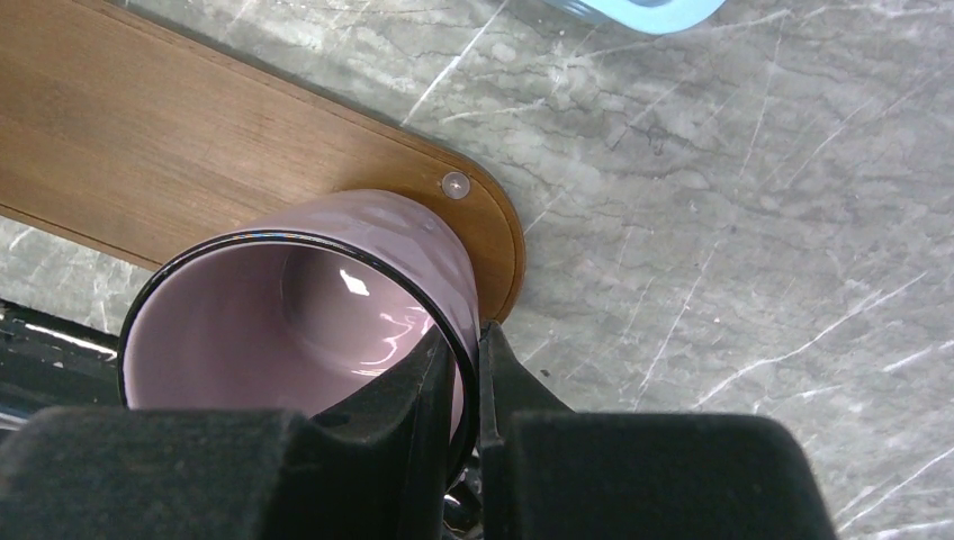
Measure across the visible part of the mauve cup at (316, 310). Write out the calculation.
Actual span: about 7.7 cm
Endpoints: (150, 279), (476, 341)
Apparent span = sqrt((476 - 150)^2 + (341 - 279)^2) = 332 px
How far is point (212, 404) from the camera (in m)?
0.140
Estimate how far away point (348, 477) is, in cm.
4.6
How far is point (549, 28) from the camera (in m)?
0.203
